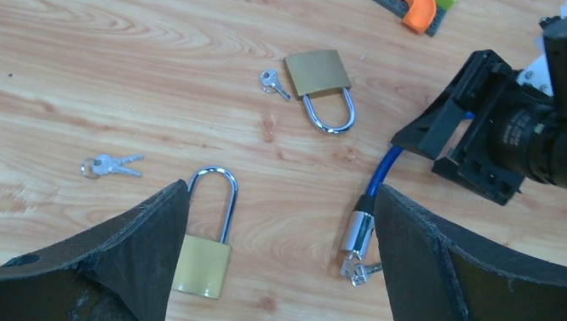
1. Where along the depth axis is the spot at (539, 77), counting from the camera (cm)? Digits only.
29.4
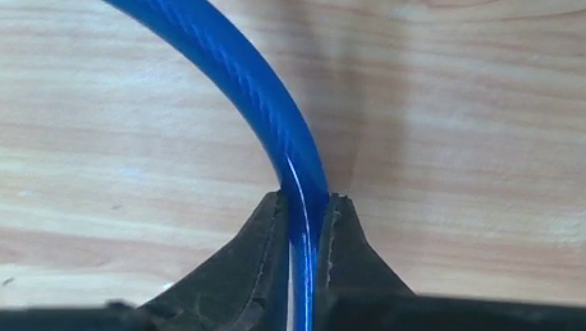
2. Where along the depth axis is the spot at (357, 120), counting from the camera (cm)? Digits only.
14.6
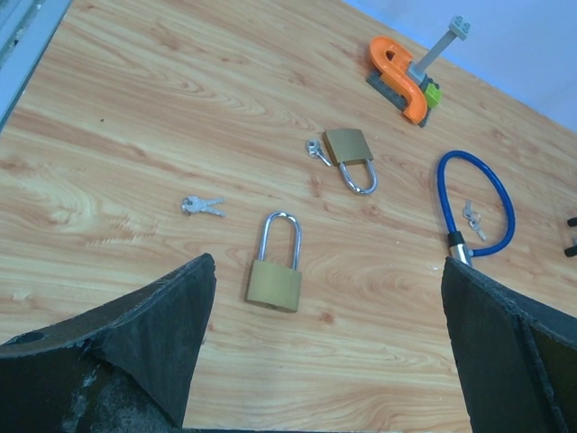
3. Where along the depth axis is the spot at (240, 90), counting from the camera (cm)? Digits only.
52.5
